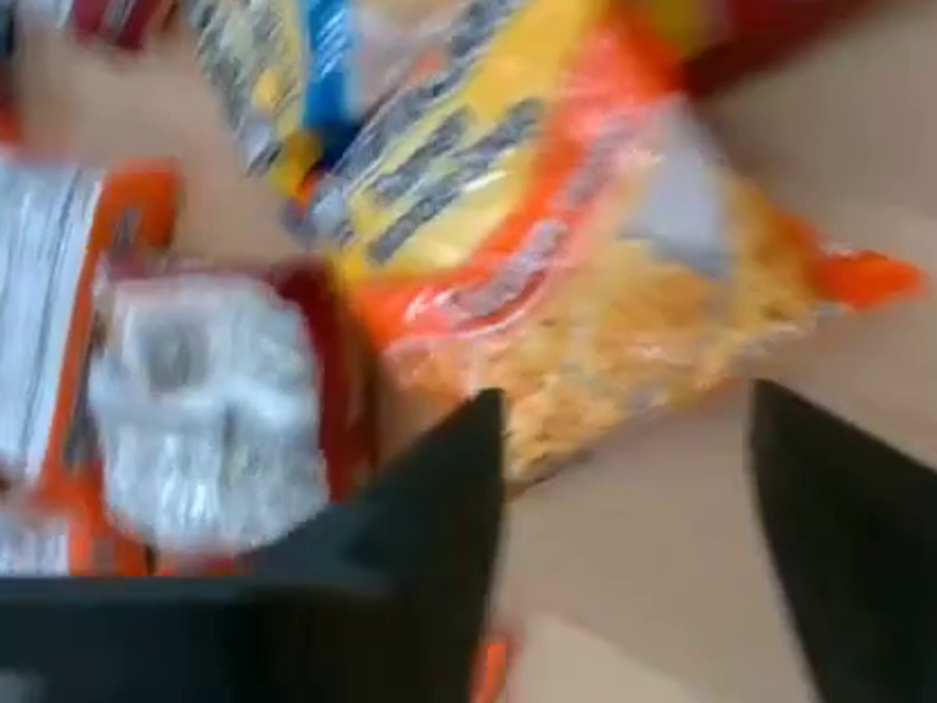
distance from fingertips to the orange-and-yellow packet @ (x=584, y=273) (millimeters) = 49
